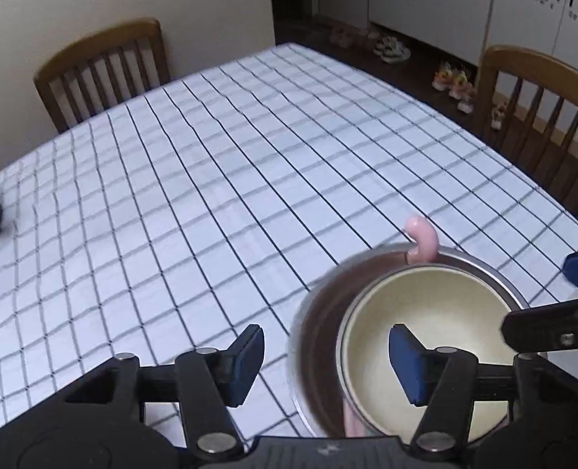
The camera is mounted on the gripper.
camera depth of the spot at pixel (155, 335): 33 cm
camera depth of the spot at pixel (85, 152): 55 cm
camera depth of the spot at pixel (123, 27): 101 cm
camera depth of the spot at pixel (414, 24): 211 cm
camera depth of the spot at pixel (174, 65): 124 cm
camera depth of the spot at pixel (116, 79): 114 cm
